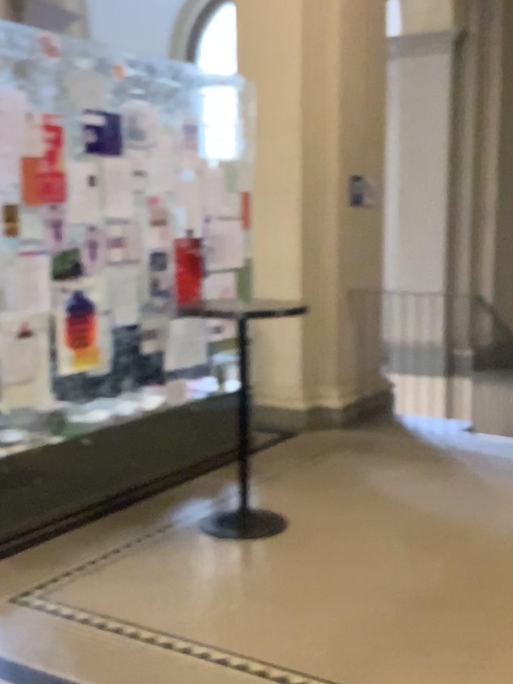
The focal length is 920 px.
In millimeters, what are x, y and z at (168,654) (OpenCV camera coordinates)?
(-312, 1101, 3228)

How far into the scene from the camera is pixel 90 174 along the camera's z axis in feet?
15.5

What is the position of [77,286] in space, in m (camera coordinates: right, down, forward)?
(-0.91, -0.28, 4.72)

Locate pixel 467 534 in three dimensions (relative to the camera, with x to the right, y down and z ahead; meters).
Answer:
(1.02, 0.93, 4.42)

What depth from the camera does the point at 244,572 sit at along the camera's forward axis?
13.1ft

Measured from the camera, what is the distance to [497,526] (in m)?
4.52

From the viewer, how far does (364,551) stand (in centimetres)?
423

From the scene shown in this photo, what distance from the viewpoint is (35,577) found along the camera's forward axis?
3940 mm

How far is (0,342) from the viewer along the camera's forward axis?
4255 mm

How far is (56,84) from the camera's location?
4.47 meters

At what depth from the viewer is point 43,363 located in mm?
4575

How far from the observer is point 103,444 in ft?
16.2
